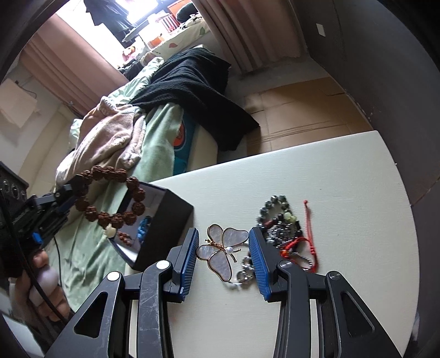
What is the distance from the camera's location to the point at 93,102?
1.38 m

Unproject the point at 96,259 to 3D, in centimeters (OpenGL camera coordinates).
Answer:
(-32.5, -18.0, -31.6)

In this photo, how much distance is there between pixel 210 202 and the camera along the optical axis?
0.784 feet

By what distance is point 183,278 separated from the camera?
0.230 ft

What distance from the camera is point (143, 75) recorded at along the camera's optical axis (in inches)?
33.89

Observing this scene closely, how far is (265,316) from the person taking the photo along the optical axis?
0.14 metres

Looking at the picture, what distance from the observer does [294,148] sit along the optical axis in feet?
0.69

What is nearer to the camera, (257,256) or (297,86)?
(257,256)

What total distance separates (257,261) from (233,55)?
1.48m

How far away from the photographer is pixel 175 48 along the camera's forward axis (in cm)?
106.9

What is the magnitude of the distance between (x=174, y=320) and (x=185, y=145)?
21.42 inches

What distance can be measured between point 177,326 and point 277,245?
0.17 m

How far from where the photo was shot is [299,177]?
192 millimetres

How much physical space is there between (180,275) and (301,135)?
2.733 ft

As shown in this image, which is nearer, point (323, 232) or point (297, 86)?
point (323, 232)

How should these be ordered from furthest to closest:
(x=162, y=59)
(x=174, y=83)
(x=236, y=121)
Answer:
(x=162, y=59)
(x=236, y=121)
(x=174, y=83)

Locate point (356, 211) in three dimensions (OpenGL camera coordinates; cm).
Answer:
(14.4, -2.3, -13.9)
